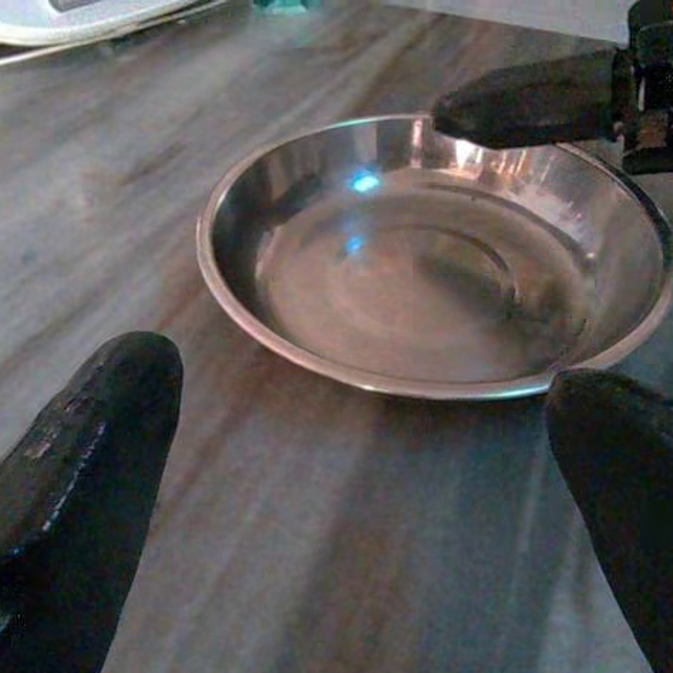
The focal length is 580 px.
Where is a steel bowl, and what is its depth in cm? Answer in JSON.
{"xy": [404, 259], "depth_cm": 22.3}
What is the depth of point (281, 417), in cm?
17.1
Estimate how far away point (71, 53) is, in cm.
38.4
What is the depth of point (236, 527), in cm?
14.8
